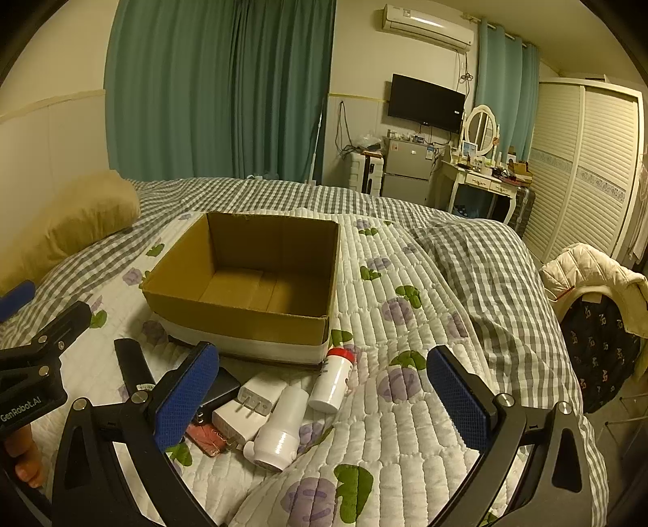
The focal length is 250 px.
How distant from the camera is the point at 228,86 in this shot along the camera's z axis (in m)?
1.766

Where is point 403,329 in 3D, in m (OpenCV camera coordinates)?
(0.107, 0.077, 0.318)

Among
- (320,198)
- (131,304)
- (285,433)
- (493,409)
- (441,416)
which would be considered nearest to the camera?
(493,409)

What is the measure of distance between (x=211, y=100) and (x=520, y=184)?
2.838 metres

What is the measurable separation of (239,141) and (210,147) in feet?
1.530

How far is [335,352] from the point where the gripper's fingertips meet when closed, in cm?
17.0

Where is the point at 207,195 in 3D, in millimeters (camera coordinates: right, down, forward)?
(-335, -222, 647)

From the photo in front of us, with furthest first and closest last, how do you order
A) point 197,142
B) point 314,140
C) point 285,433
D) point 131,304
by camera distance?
point 314,140 > point 197,142 > point 131,304 > point 285,433

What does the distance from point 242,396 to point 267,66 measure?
2656 millimetres

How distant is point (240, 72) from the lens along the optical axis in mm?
1732

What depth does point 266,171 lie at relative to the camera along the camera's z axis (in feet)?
7.732

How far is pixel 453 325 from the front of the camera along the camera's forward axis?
0.254 metres

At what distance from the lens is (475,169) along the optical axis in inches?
70.98

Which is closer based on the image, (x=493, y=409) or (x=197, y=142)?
(x=493, y=409)

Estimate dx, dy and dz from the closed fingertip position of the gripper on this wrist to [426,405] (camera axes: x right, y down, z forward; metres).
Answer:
(0.088, 0.078, 0.052)

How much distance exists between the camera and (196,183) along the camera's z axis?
0.718 metres

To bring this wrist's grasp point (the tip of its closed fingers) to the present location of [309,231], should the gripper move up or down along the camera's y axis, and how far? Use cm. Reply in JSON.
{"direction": "up", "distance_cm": 9.9}

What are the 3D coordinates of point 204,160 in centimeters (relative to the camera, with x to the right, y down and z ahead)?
(-95.5, -89.6, 169.5)

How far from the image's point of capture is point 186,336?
268 millimetres

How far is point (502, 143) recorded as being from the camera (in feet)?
5.988

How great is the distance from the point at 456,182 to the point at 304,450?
7.164 ft

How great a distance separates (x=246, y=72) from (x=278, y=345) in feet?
8.571

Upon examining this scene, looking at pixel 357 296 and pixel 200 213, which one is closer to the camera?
pixel 357 296

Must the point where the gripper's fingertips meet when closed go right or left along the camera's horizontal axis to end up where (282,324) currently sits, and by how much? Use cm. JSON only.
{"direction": "left", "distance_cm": 4.1}

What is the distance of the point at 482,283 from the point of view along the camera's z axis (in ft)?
0.981

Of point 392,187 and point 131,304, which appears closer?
point 131,304

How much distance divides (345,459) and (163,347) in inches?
10.91
